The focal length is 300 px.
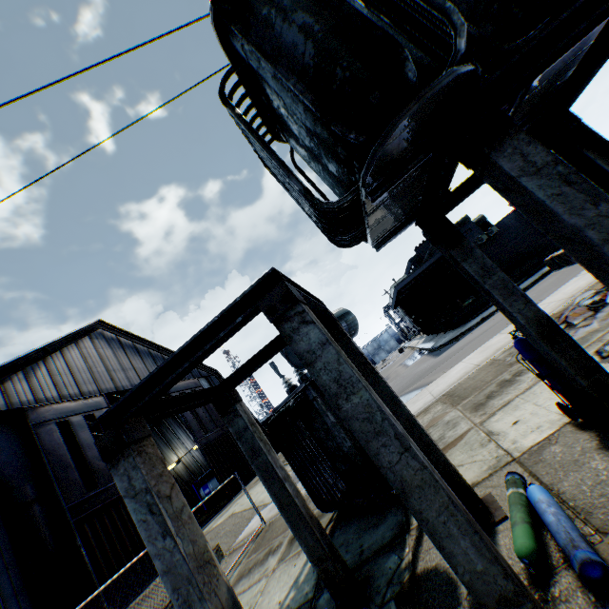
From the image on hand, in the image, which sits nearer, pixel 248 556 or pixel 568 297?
pixel 248 556

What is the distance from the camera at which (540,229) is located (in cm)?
251

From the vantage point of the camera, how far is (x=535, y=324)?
403cm

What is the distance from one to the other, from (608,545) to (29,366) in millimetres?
23522

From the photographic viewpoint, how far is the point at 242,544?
11.4m

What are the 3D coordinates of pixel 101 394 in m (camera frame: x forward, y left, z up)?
(19.66, 13.11, -5.80)

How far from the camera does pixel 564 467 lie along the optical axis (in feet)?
12.5

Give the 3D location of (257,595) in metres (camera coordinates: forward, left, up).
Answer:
(6.66, 1.03, -6.36)

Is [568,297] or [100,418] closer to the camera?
[100,418]

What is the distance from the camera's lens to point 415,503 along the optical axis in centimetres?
223

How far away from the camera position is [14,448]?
575 inches

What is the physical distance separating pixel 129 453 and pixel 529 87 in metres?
5.89

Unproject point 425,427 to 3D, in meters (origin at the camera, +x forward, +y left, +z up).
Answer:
(8.75, -3.49, -3.54)

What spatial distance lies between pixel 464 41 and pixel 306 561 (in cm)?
863

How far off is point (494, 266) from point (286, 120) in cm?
354

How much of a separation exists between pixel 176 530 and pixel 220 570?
571mm

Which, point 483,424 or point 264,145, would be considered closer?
point 264,145

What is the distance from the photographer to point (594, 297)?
865cm

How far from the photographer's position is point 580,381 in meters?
3.83

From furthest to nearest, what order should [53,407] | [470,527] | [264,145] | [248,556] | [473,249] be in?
1. [53,407]
2. [248,556]
3. [473,249]
4. [264,145]
5. [470,527]

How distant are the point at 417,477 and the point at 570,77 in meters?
4.98

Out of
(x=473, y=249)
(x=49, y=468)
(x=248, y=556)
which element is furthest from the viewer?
(x=49, y=468)

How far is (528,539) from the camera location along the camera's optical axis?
9.87 feet
